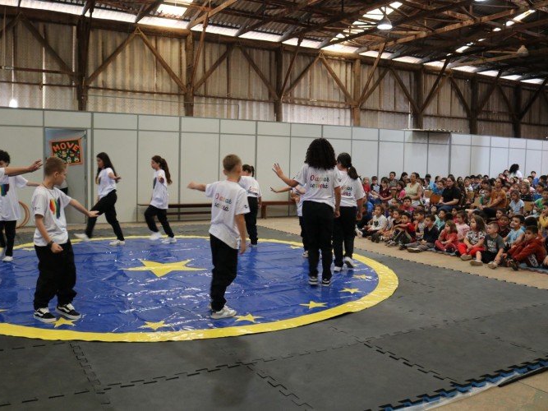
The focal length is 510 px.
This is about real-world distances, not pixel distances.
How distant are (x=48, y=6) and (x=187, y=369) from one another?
53.9 ft

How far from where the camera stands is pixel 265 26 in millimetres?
20418

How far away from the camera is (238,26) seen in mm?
20003

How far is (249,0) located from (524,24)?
10.2 m

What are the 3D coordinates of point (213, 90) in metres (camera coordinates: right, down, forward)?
(-2.37, -4.48, 20.13)

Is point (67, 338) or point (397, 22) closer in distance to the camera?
point (67, 338)

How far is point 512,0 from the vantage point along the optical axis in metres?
16.1

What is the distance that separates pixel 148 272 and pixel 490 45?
2044 centimetres

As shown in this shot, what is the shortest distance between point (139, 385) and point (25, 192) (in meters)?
11.3

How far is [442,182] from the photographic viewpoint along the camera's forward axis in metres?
16.3

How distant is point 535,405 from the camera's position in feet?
12.0

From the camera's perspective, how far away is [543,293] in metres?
6.79

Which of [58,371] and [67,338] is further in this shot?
[67,338]

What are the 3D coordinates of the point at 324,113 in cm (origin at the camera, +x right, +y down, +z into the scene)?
(227, -407, 2280)

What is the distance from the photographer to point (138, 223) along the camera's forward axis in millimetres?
14649

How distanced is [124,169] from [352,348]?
11606 millimetres

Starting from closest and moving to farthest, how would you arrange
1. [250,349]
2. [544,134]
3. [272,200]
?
[250,349] < [272,200] < [544,134]

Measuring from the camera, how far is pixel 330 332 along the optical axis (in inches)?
200

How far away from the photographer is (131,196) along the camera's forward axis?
15.0m

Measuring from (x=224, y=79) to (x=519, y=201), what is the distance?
12477 millimetres

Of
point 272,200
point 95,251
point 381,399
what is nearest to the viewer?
point 381,399

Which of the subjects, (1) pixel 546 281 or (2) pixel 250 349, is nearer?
(2) pixel 250 349

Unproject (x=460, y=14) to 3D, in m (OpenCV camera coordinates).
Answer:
(7.04, -7.21, 19.24)
